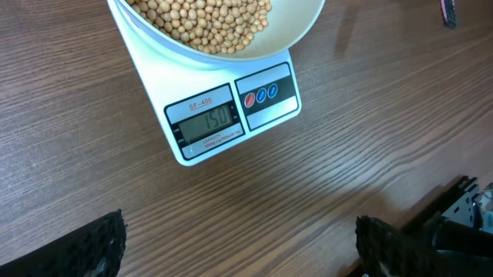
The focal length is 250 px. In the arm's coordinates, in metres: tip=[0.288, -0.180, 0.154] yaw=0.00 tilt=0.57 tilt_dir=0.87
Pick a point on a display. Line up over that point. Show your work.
Display: pixel (201, 126)
Going straight down, the gripper lands at: (181, 167)
Gap right in the picture ≈ 0.016 m
Gap up in the picture ≈ 0.041 m
Picture right, in the arm's axes = (cos(yaw), sin(yaw)) = (cos(0.00), sin(0.00)) = (1.000, 0.000)
Picture up, in the arm's axes = (-sin(yaw), cos(yaw)) = (0.000, 1.000)
Move = gap right × picture right + gap up × picture up = 0.016 × (1.000, 0.000) + 0.041 × (0.000, 1.000) = (0.016, 0.041) m
Target = tip + move = (0.288, -0.180) + (0.016, 0.041) = (0.304, -0.139) m
Distance to move = √(0.016² + 0.041²) = 0.044 m
Lined up already (within 0.02 m)? 0.044 ≥ 0.02, so no
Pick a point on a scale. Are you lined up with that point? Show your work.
Scale: pixel (221, 101)
Going straight down, the gripper lands at: (181, 167)
Gap right in the picture ≈ 0.035 m
Gap up in the picture ≈ 0.066 m
Picture right, in the arm's axes = (cos(yaw), sin(yaw)) = (cos(0.00), sin(0.00)) = (1.000, 0.000)
Picture up, in the arm's axes = (-sin(yaw), cos(yaw)) = (0.000, 1.000)
Move = gap right × picture right + gap up × picture up = 0.035 × (1.000, 0.000) + 0.066 × (0.000, 1.000) = (0.035, 0.066) m
Target = tip + move = (0.288, -0.180) + (0.035, 0.066) = (0.323, -0.114) m
Distance to move = √(0.035² + 0.066²) = 0.075 m
Lined up (within 0.02 m)? 0.075 ≥ 0.02, so no
